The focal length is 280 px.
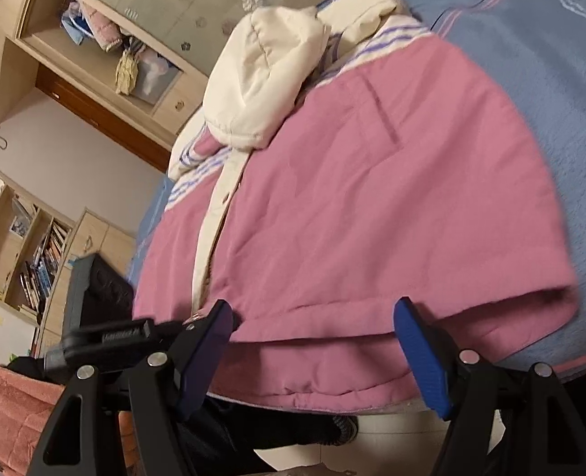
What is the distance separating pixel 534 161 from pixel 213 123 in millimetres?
404

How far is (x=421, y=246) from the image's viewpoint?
129 mm

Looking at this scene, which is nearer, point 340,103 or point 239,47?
point 340,103

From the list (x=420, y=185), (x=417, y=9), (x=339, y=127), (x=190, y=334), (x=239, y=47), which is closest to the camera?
(x=190, y=334)

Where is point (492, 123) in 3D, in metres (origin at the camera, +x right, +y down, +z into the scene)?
(0.113, -0.066, 0.119)

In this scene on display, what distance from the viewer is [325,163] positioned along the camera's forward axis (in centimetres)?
21.0

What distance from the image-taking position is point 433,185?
13.4cm

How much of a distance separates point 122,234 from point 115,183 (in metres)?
0.638

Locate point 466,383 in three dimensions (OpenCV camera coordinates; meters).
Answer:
(0.047, 0.041, 0.058)

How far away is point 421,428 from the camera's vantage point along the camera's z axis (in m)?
0.486

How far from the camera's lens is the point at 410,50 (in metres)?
0.206

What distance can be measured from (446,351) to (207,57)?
4.566ft

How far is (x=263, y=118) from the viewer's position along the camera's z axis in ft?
1.012

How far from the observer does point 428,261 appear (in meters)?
0.124

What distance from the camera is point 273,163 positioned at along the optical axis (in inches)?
10.82

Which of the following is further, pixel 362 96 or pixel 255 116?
pixel 255 116

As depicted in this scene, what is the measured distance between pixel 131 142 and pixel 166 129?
845mm

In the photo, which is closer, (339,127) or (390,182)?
(390,182)

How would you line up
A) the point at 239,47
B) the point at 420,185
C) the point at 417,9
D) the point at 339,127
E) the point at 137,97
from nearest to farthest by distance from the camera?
the point at 420,185 < the point at 339,127 < the point at 417,9 < the point at 239,47 < the point at 137,97

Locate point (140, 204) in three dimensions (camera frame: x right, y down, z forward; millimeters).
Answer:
(-1284, -266, 2062)

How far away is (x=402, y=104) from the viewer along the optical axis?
0.176 m

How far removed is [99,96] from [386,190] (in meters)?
1.729

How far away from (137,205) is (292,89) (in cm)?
218.2
